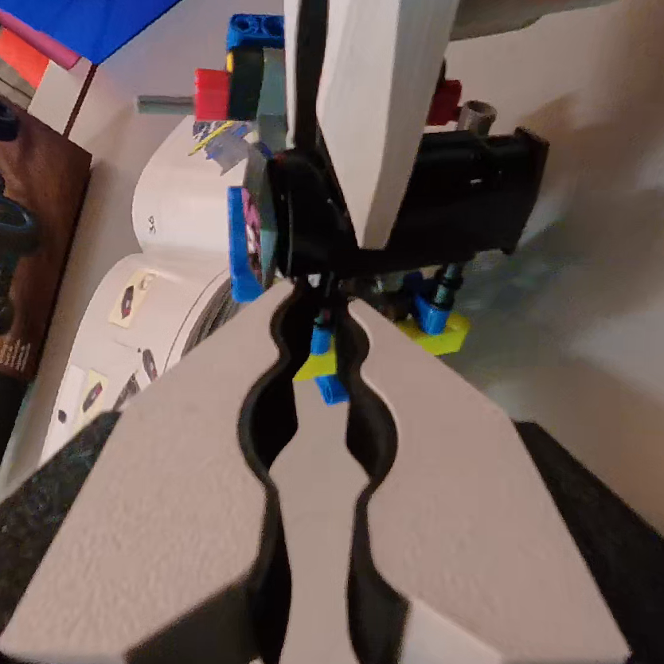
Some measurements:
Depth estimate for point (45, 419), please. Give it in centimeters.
Maybe 35.5 cm.
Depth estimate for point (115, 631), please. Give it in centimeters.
Maybe 6.4 cm.
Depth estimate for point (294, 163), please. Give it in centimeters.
Maybe 12.9 cm.
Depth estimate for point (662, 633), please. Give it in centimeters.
Maybe 6.6 cm.
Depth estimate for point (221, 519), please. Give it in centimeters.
Maybe 7.8 cm.
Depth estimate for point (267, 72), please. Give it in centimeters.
Maybe 16.1 cm.
